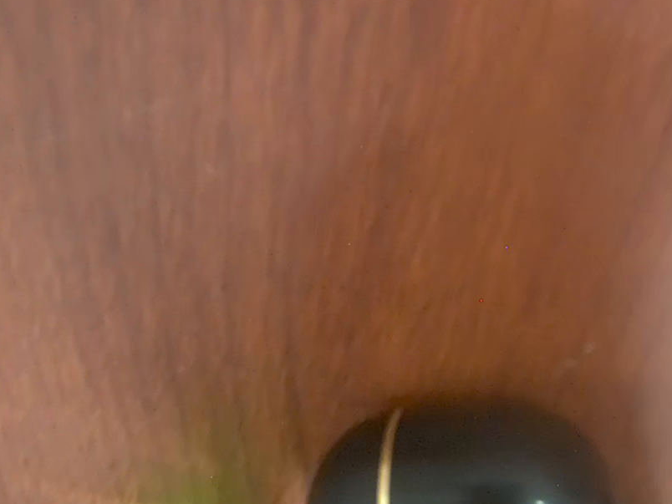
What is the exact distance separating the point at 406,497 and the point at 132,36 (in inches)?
2.49

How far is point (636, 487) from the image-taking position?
0.272 feet

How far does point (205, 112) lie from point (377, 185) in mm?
23

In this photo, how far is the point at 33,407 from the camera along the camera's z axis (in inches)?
4.22

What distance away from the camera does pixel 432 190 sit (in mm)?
69

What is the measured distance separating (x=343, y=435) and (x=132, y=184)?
0.046m

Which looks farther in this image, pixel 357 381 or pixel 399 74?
pixel 357 381

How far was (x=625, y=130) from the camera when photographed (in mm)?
59

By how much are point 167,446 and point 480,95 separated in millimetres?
76

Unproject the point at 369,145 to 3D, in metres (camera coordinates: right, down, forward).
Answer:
(0.005, -0.012, 0.069)

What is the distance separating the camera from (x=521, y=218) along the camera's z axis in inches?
2.66

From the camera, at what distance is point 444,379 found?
83mm

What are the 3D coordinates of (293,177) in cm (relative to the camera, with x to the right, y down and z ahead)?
(-0.5, -0.9, 7.4)

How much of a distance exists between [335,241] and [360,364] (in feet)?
0.063

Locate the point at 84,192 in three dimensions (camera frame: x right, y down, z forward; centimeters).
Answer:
(-3.2, -0.8, 8.4)

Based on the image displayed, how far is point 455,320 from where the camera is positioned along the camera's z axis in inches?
3.04

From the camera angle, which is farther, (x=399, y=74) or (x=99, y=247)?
(x=99, y=247)

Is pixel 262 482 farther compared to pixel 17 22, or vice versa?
pixel 262 482

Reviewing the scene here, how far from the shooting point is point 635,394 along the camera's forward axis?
0.075 meters

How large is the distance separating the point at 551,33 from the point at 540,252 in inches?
1.01

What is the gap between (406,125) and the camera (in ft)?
0.219
